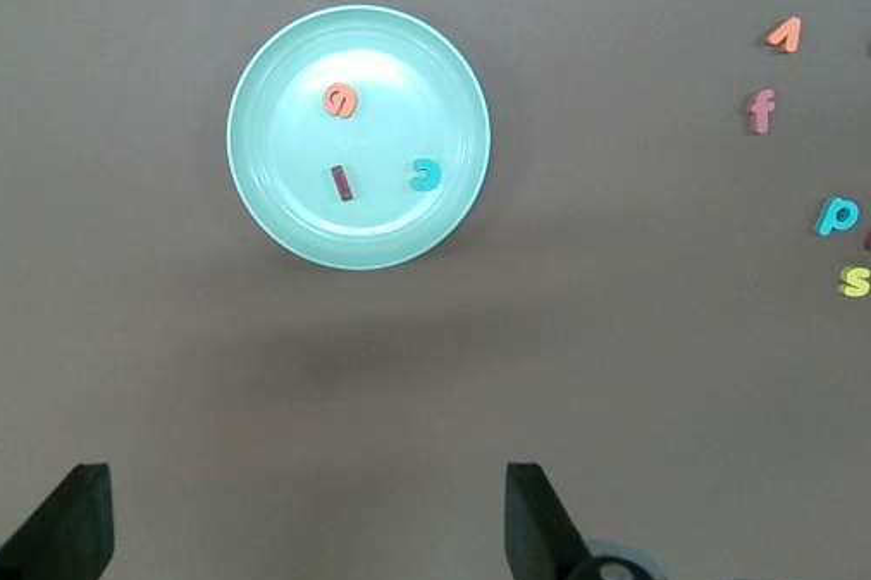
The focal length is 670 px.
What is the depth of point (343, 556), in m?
0.59
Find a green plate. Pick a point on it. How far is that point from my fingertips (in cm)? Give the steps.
Where the fingertips would meet: pixel (311, 478), depth: about 16.4 cm
Green plate: pixel (360, 191), depth: about 52.6 cm
Forward = object depth - fingertip depth = 52.6 - 16.4 = 36.2 cm
Right of the fingertips: about 1.6 cm
Down from the fingertips: about -8.9 cm
Total distance = sqrt(forward^2 + right^2 + down^2) = sqrt(36.2^2 + 1.6^2 + (-8.9)^2) = 37.3 cm
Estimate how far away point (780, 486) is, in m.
0.57
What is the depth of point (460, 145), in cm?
51.0
